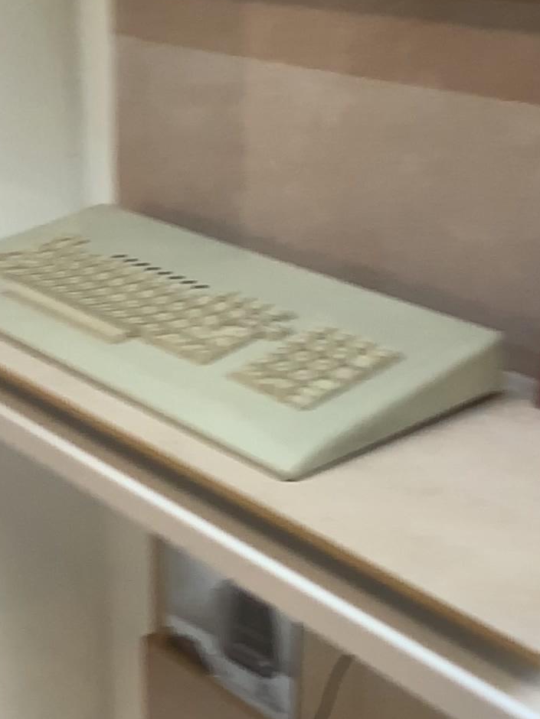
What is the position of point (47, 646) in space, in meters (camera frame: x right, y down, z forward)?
(-0.26, 0.33, 1.40)

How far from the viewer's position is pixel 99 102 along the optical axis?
1279 millimetres

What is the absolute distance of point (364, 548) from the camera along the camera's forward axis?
2.30 ft

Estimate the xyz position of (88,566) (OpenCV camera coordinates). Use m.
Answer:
(-0.13, 0.15, 0.87)

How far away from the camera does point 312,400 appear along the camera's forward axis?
81 centimetres

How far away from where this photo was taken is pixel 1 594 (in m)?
1.29

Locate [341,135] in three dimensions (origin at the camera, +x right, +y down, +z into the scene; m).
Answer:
(0.06, -0.18, 1.00)

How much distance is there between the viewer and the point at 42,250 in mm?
1036

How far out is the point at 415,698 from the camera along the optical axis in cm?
95

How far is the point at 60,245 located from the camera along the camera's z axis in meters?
1.05

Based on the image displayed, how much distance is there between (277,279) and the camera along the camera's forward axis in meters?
0.98

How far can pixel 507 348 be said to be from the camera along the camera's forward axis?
2.98 ft

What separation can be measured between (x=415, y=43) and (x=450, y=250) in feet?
0.51
